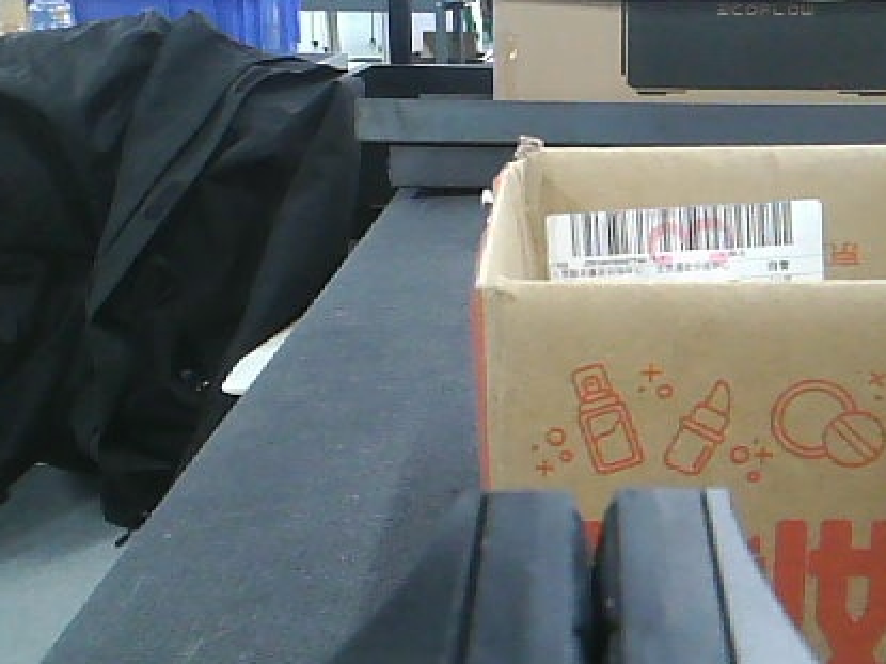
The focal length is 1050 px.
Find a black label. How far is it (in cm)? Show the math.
Pixel: (767, 50)
Edges: (766, 1), (766, 88)
Size in the image = 88 - 1 = 87 px
Real size ≈ 7.4 cm
Depth = focal length * real size / size in the image = 1050 * 7.4 / 87 = 89.3 cm
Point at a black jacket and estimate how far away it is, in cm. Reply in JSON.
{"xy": [107, 242], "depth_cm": 102.4}
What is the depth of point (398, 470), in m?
0.478
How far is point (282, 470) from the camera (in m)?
0.482
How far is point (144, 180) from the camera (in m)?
1.033
